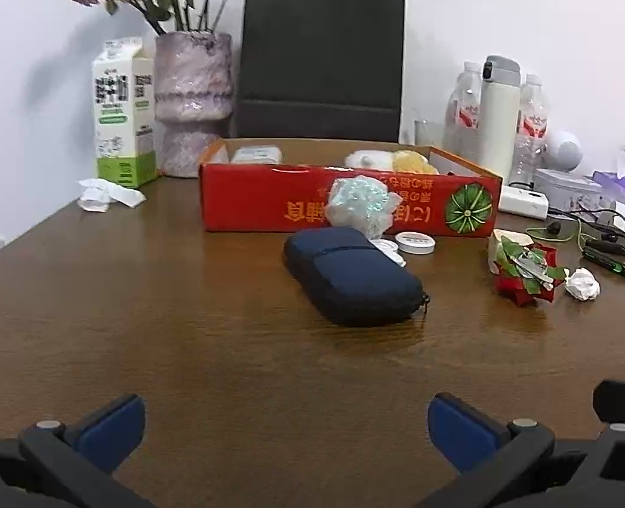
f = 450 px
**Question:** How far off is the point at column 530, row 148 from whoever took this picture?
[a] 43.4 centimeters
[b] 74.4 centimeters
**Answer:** b

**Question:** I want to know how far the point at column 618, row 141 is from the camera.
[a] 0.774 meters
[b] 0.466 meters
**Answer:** a

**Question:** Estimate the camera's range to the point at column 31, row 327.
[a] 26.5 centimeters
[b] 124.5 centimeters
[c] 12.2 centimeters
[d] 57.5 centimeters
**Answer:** a

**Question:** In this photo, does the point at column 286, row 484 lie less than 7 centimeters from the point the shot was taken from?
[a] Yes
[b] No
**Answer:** b

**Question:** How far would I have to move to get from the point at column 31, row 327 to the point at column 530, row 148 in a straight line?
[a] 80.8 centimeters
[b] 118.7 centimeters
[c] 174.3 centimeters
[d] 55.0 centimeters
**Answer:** a

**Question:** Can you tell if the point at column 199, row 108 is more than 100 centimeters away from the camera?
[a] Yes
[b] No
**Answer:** b

